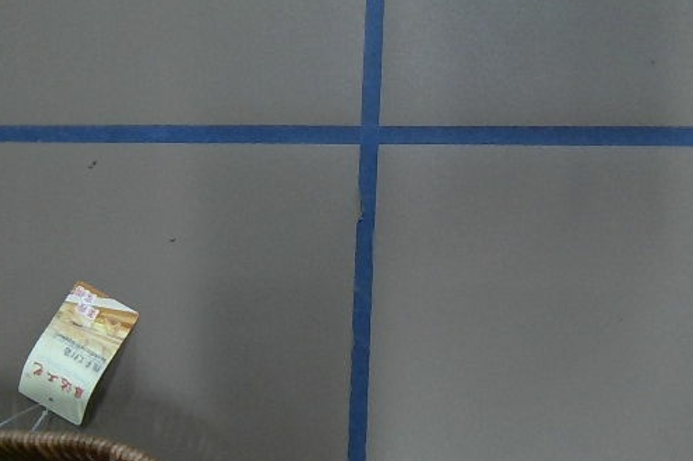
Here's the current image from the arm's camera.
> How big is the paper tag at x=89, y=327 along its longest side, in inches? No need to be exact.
3 in
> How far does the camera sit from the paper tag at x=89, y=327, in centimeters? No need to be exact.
37 cm
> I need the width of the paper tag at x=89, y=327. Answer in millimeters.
41 mm
